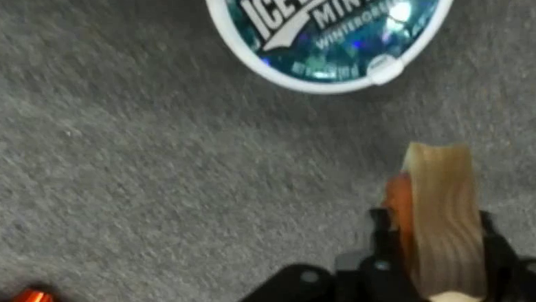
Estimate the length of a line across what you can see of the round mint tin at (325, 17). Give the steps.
Real size ≈ 7.6 cm
Edges: (210, 17), (445, 17)
Size in pixels = 445 - 210 = 235 px
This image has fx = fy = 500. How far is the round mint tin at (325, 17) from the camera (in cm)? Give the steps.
Distance = focal length * real size / size in pixels = 500 * 7.6 / 235 = 16.2 cm
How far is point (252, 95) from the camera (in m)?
0.19
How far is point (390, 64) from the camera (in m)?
0.17
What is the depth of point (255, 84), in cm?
18.8
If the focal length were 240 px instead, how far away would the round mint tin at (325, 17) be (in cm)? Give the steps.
Distance = focal length * real size / size in pixels = 240 * 7.6 / 235 = 7.8 cm
